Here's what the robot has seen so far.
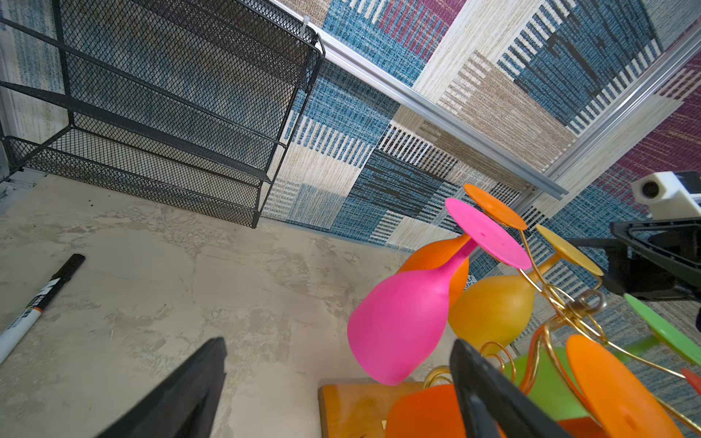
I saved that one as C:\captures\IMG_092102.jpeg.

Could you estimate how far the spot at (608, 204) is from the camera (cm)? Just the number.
63.4
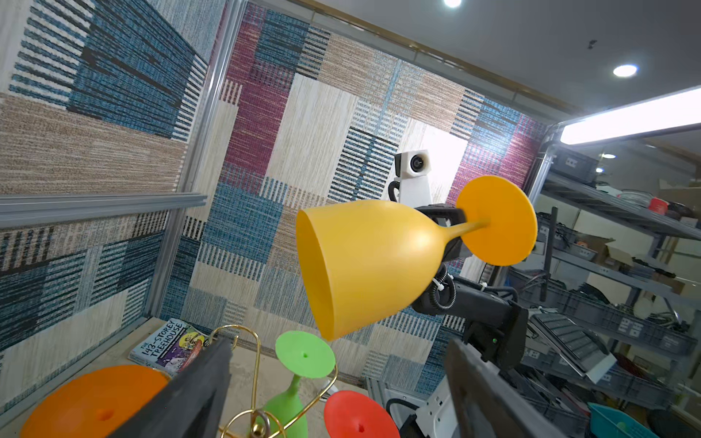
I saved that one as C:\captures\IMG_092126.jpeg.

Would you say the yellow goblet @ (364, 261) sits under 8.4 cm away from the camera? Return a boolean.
False
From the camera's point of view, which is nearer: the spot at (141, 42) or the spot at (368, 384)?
spot at (141, 42)
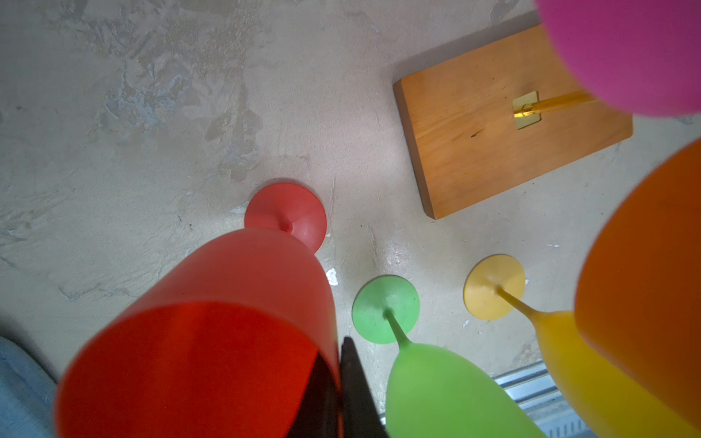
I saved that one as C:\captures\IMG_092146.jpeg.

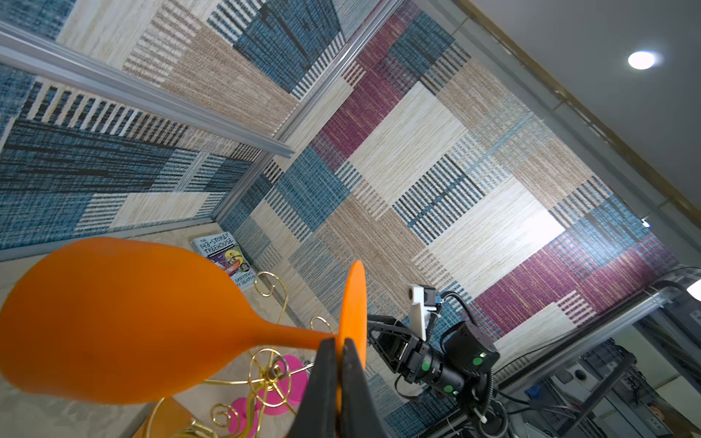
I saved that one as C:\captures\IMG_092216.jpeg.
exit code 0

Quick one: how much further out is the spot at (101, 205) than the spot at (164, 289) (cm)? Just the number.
42.2
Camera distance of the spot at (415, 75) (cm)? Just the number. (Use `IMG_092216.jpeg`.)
72.8
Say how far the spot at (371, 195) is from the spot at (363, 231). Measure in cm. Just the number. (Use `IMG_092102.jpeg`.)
12.6
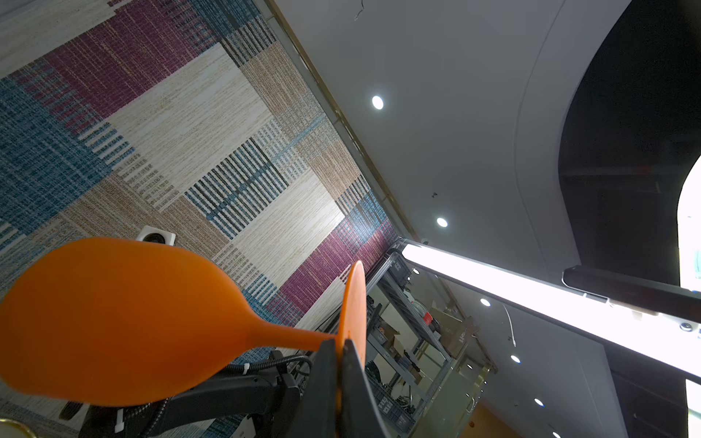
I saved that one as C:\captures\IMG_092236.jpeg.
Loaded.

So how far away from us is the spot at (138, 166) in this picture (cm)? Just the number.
55.8
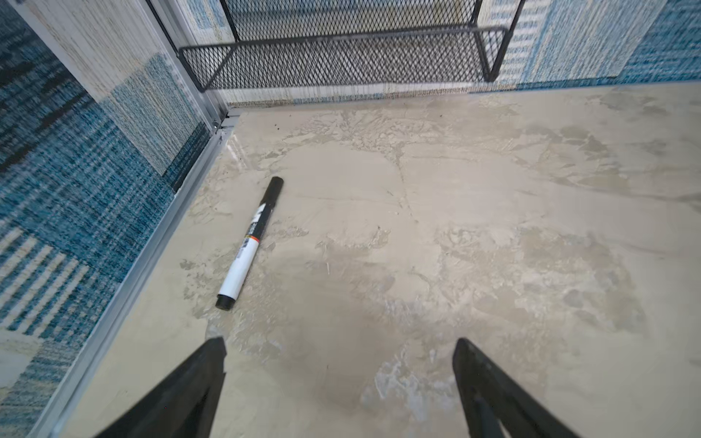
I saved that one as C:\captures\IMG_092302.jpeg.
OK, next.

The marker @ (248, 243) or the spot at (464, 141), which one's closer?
marker @ (248, 243)
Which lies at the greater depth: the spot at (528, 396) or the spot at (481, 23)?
spot at (481, 23)
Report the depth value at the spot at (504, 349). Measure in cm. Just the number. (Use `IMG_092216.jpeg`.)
73.7
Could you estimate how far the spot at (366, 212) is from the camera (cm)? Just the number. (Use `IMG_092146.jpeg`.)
23.9
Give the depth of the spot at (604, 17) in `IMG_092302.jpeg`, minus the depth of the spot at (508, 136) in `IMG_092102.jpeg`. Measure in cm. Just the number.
-33.4
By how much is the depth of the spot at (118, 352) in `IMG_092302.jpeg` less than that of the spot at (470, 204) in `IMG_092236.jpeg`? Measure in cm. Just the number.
207.3
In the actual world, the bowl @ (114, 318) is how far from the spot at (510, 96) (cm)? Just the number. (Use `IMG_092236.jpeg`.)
184.1
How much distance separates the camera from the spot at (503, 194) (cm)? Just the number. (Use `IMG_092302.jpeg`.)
25.2
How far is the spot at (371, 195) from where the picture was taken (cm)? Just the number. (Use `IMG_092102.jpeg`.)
67.7
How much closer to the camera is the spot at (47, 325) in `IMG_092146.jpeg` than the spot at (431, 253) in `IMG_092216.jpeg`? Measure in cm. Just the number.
54.0
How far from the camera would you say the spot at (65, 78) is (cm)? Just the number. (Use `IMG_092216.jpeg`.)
28.6
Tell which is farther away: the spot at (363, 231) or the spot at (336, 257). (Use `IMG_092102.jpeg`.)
spot at (363, 231)
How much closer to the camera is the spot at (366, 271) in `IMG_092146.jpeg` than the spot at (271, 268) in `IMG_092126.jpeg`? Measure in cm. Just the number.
54.0
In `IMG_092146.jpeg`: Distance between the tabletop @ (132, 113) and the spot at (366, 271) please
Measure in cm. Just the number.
24.0
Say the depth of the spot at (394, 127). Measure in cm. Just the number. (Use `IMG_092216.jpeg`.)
75.6
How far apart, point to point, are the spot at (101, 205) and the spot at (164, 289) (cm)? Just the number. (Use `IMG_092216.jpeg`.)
60.8
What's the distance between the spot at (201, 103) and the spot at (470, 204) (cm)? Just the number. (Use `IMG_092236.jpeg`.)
231.3
